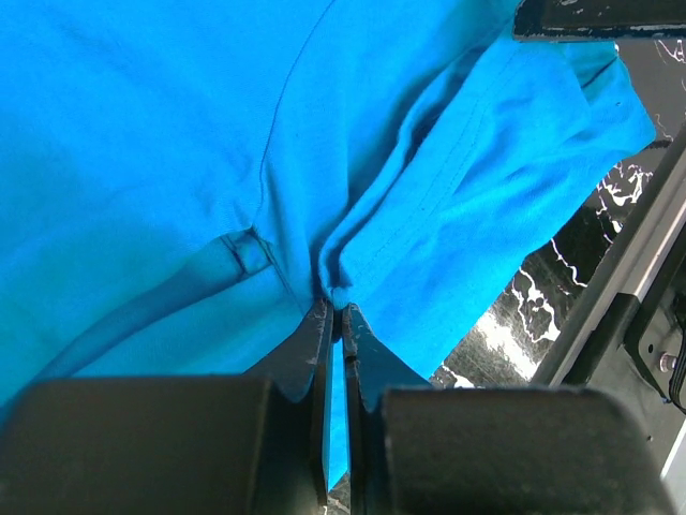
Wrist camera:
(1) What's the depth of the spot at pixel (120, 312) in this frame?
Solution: about 13.5 centimeters
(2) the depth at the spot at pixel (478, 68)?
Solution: about 17.1 centimeters
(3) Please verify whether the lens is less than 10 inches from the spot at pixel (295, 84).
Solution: yes
